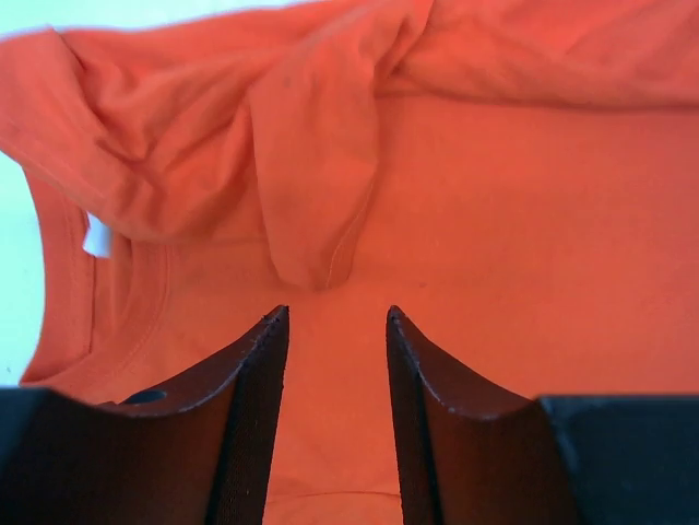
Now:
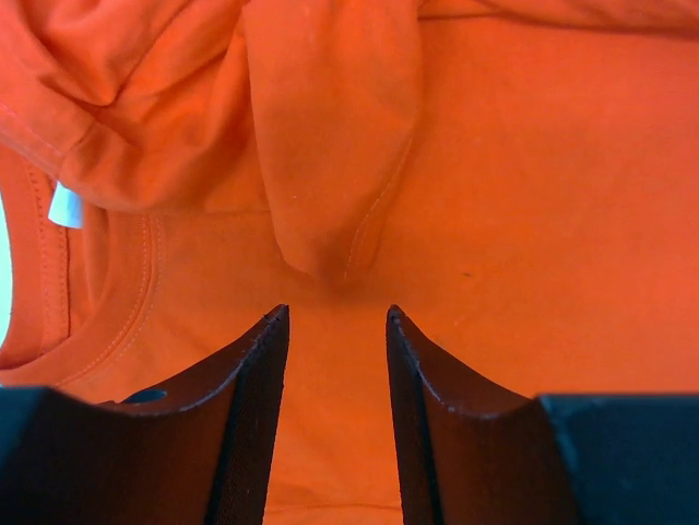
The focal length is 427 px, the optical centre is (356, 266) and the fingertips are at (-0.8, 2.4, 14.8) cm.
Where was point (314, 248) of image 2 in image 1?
[302, 265]
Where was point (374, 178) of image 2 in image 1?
[347, 210]
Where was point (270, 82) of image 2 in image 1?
[268, 141]
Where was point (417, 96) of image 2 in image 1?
[376, 153]
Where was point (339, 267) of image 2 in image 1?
[321, 280]
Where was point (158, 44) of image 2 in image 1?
[183, 115]
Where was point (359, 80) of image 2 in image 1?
[334, 141]
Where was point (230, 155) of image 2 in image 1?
[234, 197]
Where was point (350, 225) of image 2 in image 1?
[330, 246]
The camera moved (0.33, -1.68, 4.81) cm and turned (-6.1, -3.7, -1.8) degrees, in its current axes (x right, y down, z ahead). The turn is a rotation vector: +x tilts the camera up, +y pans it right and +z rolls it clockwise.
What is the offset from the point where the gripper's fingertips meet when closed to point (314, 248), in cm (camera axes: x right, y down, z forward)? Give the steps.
In image 1: (302, 265)
Lens distortion: small
Without the rotation = (302, 265) rotated by (6.1, 3.7, 1.8) degrees = (330, 218)
Shift in y = 218 - 248 = -30 px
Pixels from centre = 218 - 266 = -48 px
Depth = (focal length * move down - pixels from centre * move ahead) / shift = (427 * (-1.68) - (-48) * 4.81) / (-30) = (-717.36 - (-230.88)) / (-30) = -486.48 / (-30) = 16.2 cm
Right of the camera = (x - centre x) * depth / focal length = (314 - 356) * 16.2 / 427 = -1.6 cm
Down from the camera = (y - centre y) * depth / focal length = (248 - 266) * 16.2 / 427 = -0.7 cm
From the fingertips = (right, down, depth) - fingertips = (-1.6, -0.7, 16.2) - (-0.8, 2.4, 14.8) = (-0.8, -3.1, 1.4) cm
Between the fingers? no
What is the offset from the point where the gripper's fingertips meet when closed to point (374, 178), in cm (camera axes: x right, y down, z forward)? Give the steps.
In image 1: (347, 210)
Lens distortion: small
Without the rotation = (347, 210) rotated by (6.1, 3.7, 1.8) degrees = (377, 163)
Shift in y = 163 - 178 = -15 px
Pixels from centre = 163 - 266 = -103 px
Depth = (focal length * move down - pixels from centre * move ahead) / shift = (427 * (-1.68) - (-103) * 4.81) / (-15) = (-717.36 - (-495.43)) / (-15) = -221.93 / (-15) = 14.8 cm
Right of the camera = (x - centre x) * depth / focal length = (374 - 356) * 14.8 / 427 = 0.6 cm
Down from the camera = (y - centre y) * depth / focal length = (178 - 266) * 14.8 / 427 = -3.1 cm
From the fingertips = (right, down, depth) - fingertips = (0.6, -3.1, 14.8) - (-0.8, 2.4, 14.8) = (1.4, -5.5, 0.0) cm
Between the fingers? no
